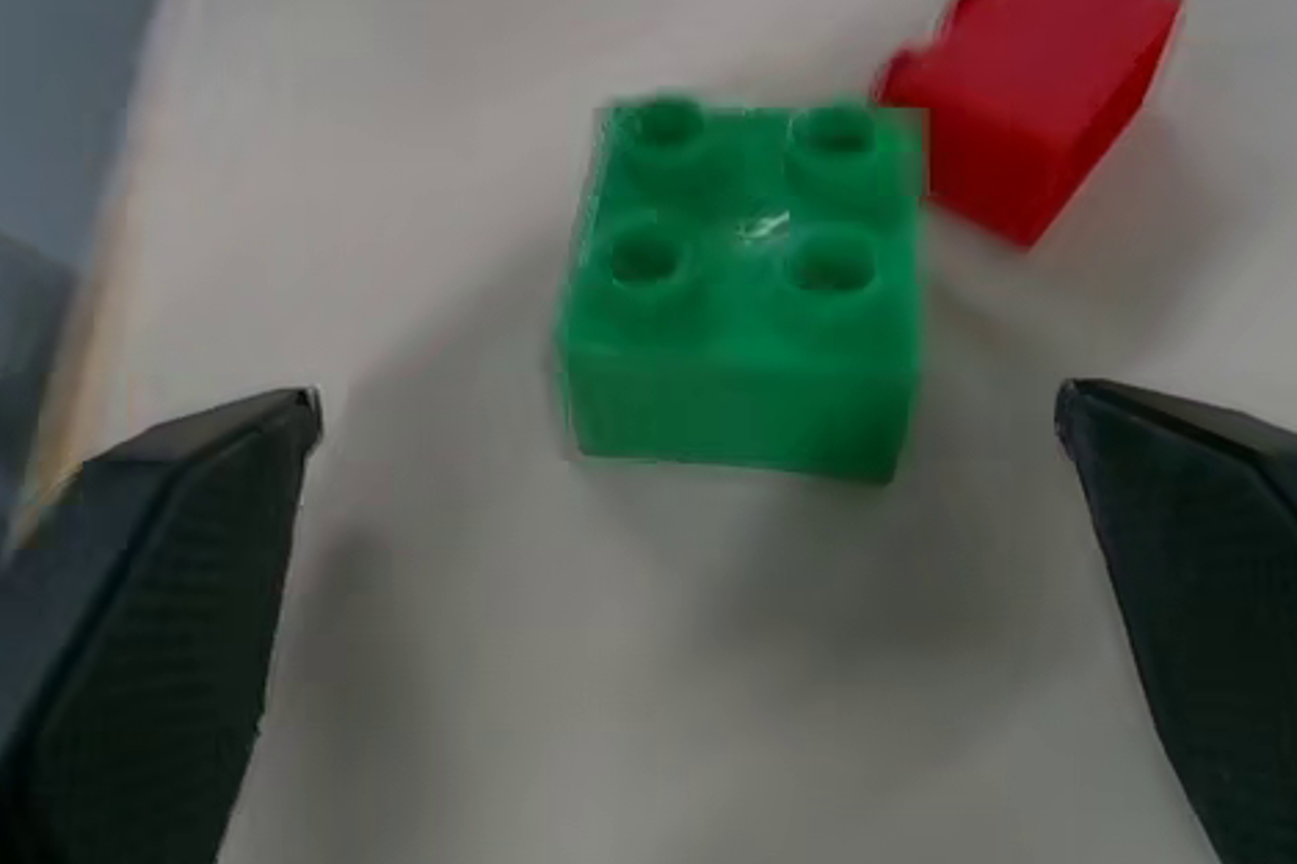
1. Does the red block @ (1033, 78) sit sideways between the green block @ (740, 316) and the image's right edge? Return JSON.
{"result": "yes"}
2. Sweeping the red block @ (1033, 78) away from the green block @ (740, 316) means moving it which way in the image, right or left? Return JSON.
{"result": "right"}
